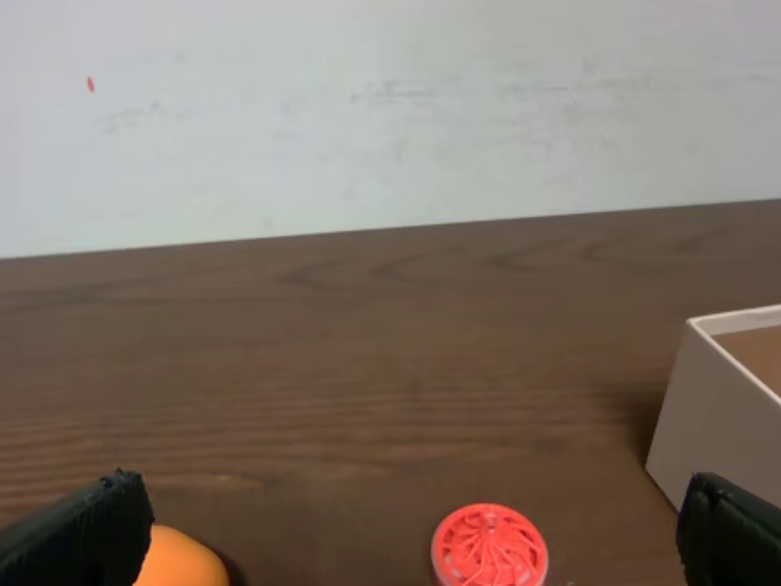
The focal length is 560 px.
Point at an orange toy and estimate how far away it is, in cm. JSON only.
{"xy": [181, 585], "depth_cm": 21.1}
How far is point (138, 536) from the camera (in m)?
0.099
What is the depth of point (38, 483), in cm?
32.0
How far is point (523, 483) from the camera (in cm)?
31.4
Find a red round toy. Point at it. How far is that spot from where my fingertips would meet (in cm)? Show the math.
Where the fingertips would meet: at (400, 502), depth ≈ 9.5 cm
Red round toy: at (488, 543), depth ≈ 25.1 cm
Ahead = object depth − fingertip depth = 25.1 − 9.5 = 15.6 cm
Right of the fingertips ≈ 3.8 cm
Down from the fingertips ≈ 7.4 cm
Total distance = √(ahead² + right² + down²) = √(15.6² + 3.8² + 7.4²) = 17.7 cm
